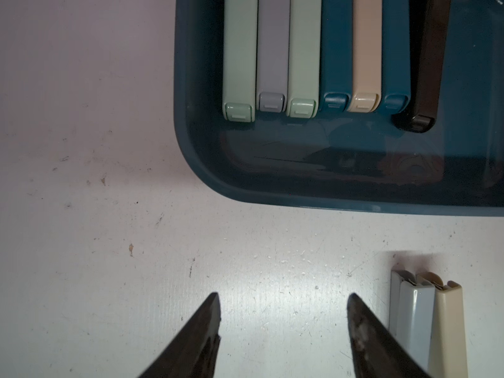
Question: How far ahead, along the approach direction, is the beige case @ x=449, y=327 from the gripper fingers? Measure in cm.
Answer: That'd be 6.4 cm.

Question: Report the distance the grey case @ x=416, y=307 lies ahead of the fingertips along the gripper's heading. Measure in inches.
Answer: About 2.7 in, forward only.

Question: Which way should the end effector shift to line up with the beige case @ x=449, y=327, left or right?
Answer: I'm going with right.

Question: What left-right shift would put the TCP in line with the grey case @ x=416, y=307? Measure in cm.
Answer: Roughly 12.9 cm right.

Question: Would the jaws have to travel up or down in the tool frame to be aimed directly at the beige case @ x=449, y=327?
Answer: Move the gripper down.

